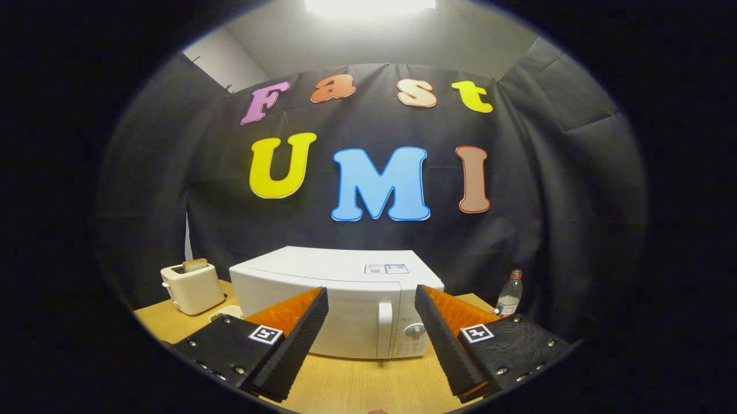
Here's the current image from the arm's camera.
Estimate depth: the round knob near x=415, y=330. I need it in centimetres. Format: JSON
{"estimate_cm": 25.2}
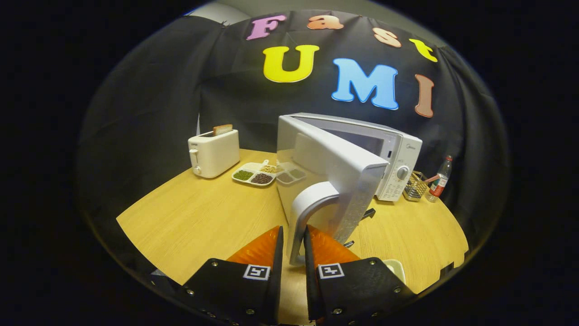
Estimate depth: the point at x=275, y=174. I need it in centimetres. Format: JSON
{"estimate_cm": 54.5}
